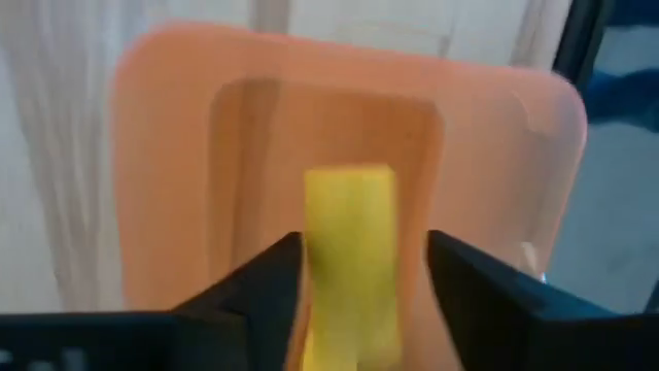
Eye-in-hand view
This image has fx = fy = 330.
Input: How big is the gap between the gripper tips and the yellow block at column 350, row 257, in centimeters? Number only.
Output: 1.5
